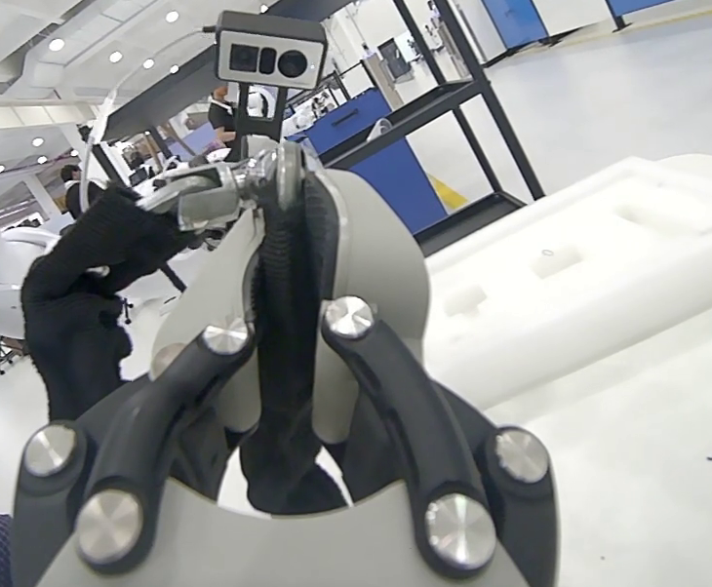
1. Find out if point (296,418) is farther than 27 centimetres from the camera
nope
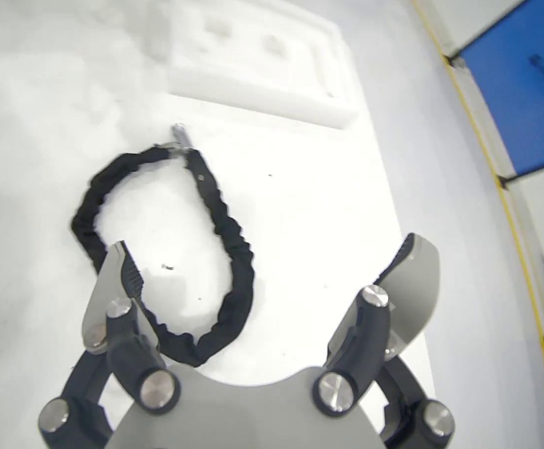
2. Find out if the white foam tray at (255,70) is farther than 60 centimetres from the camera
nope
